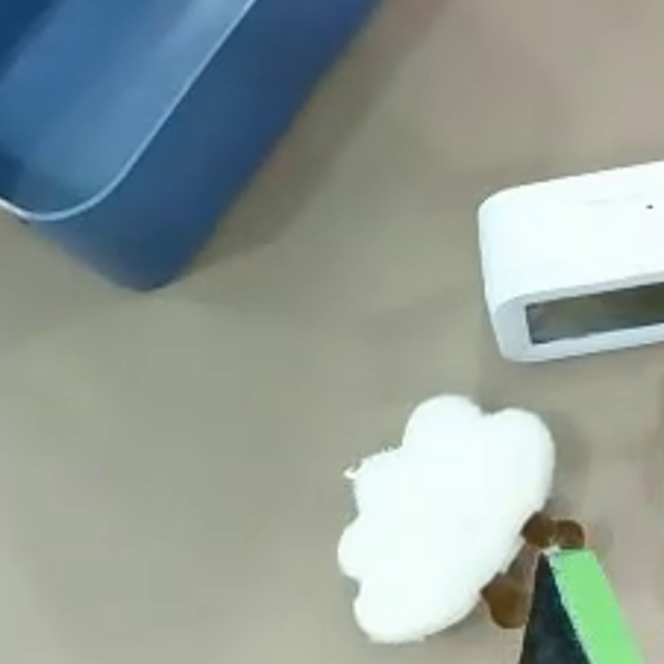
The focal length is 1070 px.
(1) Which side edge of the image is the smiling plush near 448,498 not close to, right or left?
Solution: Left.
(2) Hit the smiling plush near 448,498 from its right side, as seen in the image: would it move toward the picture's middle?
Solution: Yes.
